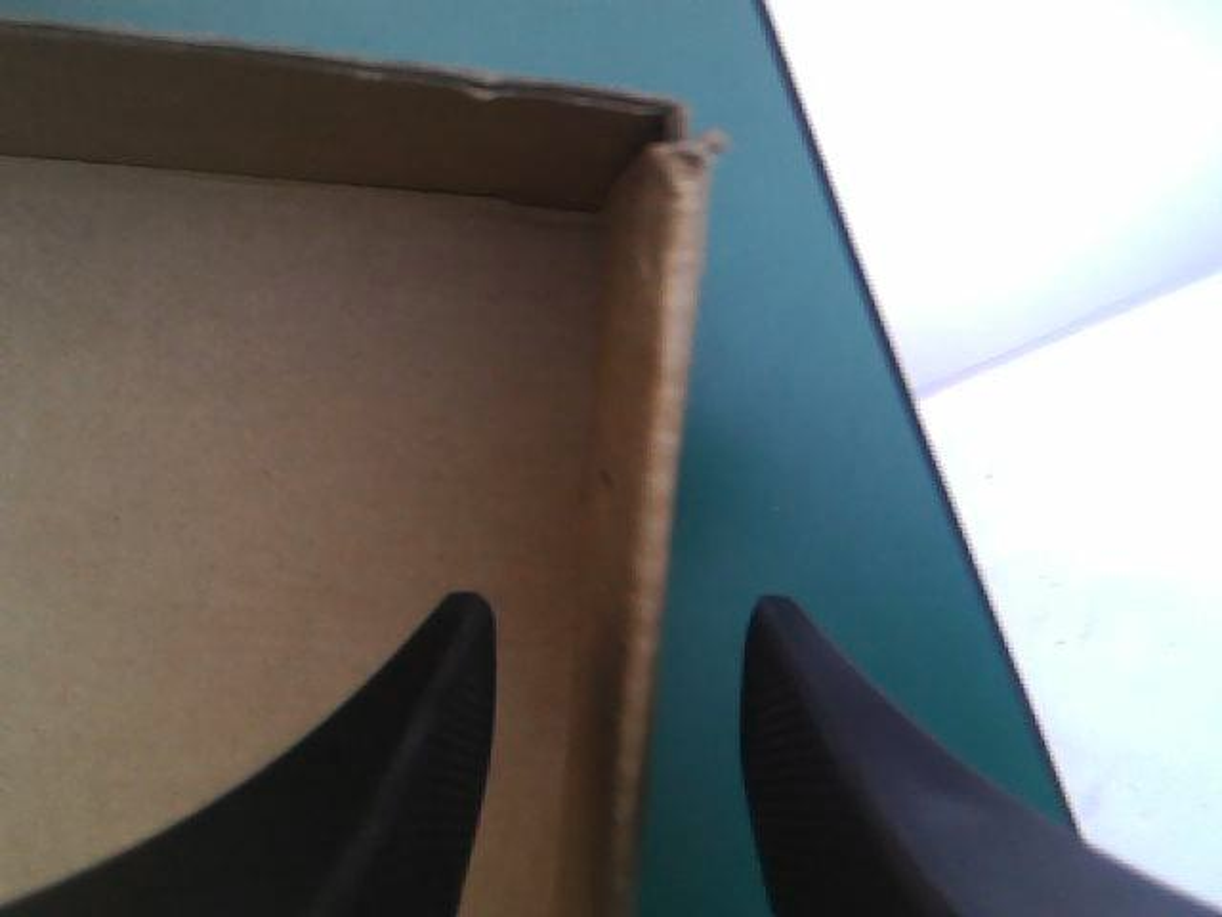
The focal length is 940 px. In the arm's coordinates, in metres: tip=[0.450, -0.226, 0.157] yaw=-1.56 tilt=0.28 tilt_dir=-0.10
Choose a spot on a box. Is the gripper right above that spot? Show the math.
Box: pixel (346, 319)
Spot straight below the gripper: (601, 530)
Offset right in the picture ≈ -0.054 m
Offset up in the picture ≈ 0.044 m
Picture right, in the arm's axes = (cos(yaw), sin(yaw)) = (cos(-1.56), sin(-1.56)) = (0.011, -1.000)
Picture up, in the arm's axes = (-sin(yaw), cos(yaw)) = (1.000, 0.011)
Move = offset right · picture right + offset up · picture up = -0.054 · (0.011, -1.000) + 0.044 · (1.000, 0.011) = (0.043, 0.054) m
New position = tip + move = (0.450, -0.226) + (0.043, 0.054) = (0.493, -0.172) m
Length of the move = √(0.043² + 0.054²) = 0.069 m
Lined up (within 0.02 m)? 0.069 ≥ 0.02, so no
